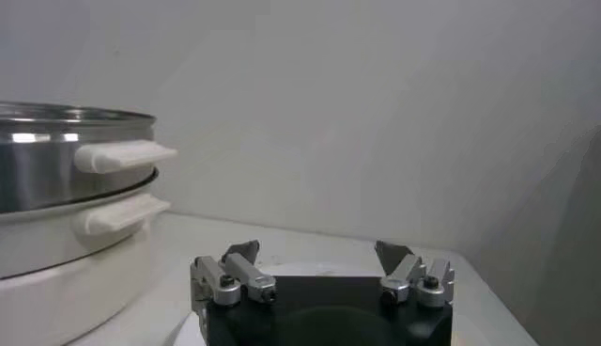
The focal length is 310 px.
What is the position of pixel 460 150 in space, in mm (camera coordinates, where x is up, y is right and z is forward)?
(41, 277, 542)

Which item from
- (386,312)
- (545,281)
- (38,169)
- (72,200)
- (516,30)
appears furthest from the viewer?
(545,281)

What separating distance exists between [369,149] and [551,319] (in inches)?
18.86

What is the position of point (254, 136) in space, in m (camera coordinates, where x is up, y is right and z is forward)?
(0.073, -0.098, 0.602)

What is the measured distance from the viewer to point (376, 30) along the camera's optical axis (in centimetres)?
52.3

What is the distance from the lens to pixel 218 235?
1.893 ft

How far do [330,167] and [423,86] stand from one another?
0.715 ft

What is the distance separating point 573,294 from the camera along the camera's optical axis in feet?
1.863

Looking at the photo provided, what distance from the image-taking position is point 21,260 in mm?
247

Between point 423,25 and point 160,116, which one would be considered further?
point 160,116

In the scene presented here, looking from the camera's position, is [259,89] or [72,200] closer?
[72,200]

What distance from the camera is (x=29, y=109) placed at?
1.409 feet

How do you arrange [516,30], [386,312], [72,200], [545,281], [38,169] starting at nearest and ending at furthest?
1. [386,312]
2. [38,169]
3. [72,200]
4. [516,30]
5. [545,281]

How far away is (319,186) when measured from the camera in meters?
0.601

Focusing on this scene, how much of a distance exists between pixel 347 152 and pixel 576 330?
1.800 feet

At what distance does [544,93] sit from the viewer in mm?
500

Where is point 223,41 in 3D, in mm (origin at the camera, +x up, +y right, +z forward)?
(249, -151, 577)

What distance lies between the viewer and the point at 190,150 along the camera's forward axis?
63.2cm

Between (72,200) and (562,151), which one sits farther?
(562,151)

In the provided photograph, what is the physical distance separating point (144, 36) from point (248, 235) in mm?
442

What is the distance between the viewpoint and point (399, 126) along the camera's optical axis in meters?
0.551

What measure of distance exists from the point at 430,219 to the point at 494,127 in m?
0.195

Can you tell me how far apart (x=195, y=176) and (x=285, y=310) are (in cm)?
55.2
